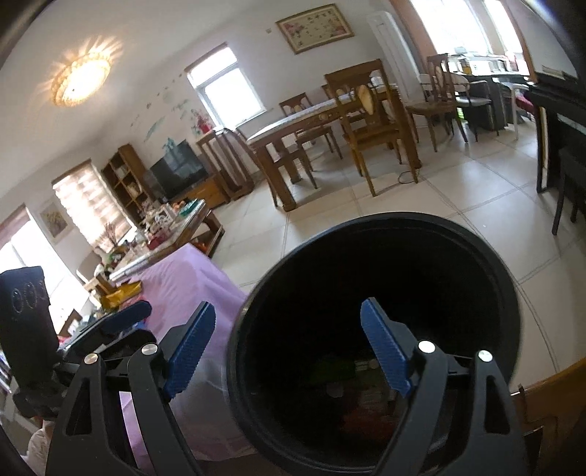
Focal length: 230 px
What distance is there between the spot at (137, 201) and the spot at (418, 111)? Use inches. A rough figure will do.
It comes to 190 in.
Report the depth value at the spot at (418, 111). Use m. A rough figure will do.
1.73 m.
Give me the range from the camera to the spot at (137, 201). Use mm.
Roughly 3755 mm.
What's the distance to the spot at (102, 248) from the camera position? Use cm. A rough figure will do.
313 cm from the camera.
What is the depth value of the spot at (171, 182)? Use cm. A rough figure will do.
353 cm or so.
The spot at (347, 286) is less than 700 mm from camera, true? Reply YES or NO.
YES
